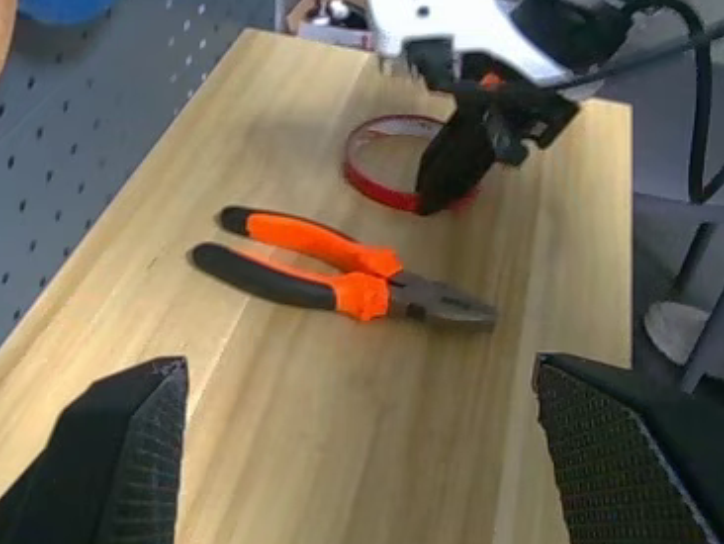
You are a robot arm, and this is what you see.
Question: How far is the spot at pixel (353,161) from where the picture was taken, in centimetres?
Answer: Approximately 46.8 centimetres.

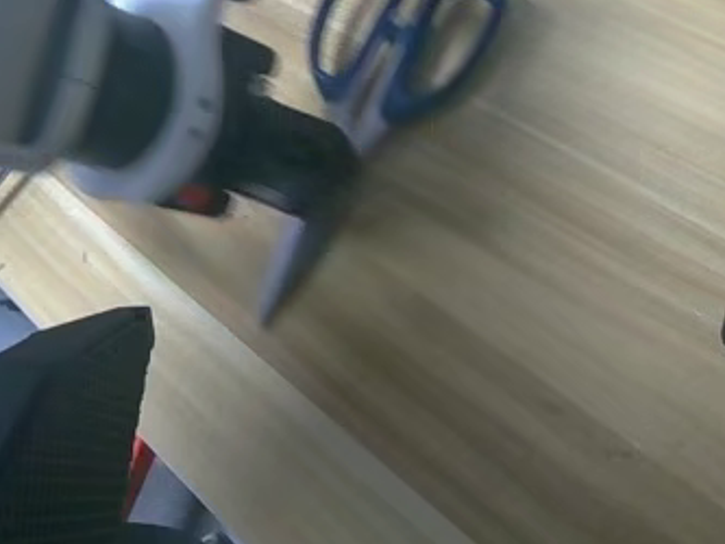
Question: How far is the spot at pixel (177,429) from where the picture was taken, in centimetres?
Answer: Approximately 33.7 centimetres.

